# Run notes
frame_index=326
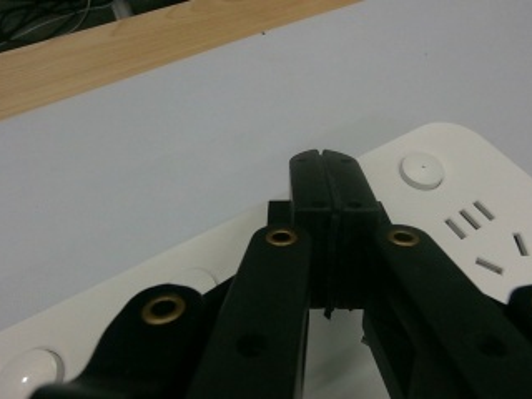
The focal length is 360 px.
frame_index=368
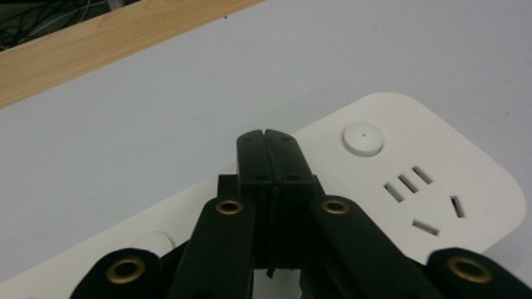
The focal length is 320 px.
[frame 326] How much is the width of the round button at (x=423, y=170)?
15 millimeters

